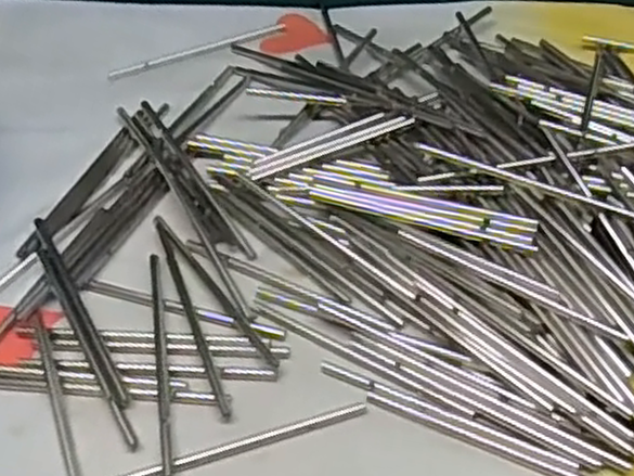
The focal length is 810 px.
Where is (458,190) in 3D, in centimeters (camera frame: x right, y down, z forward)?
(7.5, -2.5, 42.5)

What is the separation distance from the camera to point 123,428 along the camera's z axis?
36.3cm

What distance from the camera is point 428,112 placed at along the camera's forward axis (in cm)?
46.0

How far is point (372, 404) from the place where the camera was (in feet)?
1.196

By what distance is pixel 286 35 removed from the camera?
54.5cm

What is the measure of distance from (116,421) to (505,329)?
17.9 cm

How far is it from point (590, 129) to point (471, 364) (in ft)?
0.546

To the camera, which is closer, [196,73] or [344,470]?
[344,470]

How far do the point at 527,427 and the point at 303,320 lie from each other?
116mm

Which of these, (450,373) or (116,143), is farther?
(116,143)

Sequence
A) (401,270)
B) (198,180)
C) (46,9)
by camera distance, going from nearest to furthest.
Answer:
(401,270) → (198,180) → (46,9)

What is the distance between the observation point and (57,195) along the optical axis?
0.452 metres

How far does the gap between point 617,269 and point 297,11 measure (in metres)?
0.293

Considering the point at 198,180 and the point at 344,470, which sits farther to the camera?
the point at 198,180

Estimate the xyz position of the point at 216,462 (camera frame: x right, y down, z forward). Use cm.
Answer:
(-4.2, 9.5, 35.2)

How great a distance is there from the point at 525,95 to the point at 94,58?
0.273 meters

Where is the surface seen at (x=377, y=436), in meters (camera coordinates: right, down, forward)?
(0.027, 0.086, 0.354)

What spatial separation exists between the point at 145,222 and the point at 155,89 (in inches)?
4.41

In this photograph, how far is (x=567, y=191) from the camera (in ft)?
1.357

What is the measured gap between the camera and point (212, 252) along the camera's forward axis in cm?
42.3

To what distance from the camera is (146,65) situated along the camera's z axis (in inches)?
20.81

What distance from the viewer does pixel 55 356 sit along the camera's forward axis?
1.274 ft

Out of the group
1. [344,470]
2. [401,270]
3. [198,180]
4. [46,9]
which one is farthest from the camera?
[46,9]
